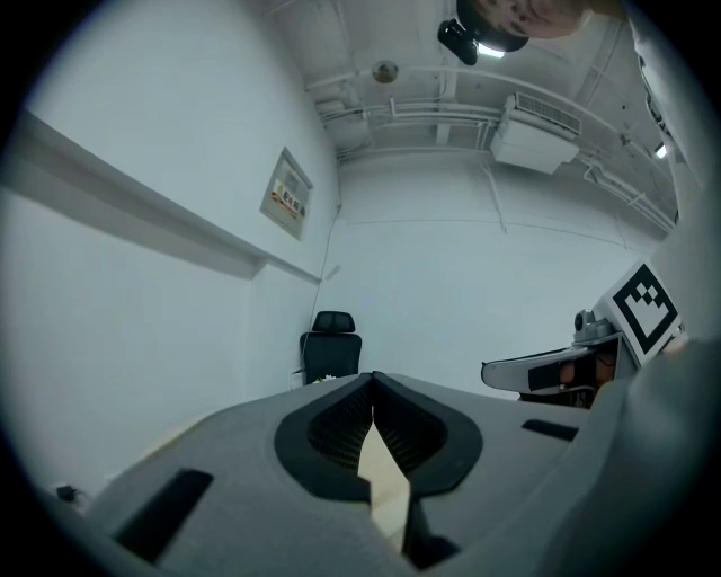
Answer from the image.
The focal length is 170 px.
Distance from the surface at (362,227) to the surface at (334,266)?
(a) 100 centimetres
(b) 49 centimetres
(c) 24 centimetres
b
what is distance between the surface at (388,245) and the surface at (341,211)
(a) 66 centimetres
(b) 127 centimetres
a
What is the depth value of the surface at (341,211)?
(a) 298 centimetres
(b) 512 centimetres
(c) 173 centimetres
(d) 101 centimetres
c
Tell me if the surface at (334,266) is farther away than the surface at (291,231).
(a) No
(b) Yes
b
What's the range from the camera to the surface at (233,296)?
(a) 137 centimetres
(b) 81 centimetres
b
what depth is the surface at (362,227) at
(a) 165 centimetres
(b) 290 centimetres
a
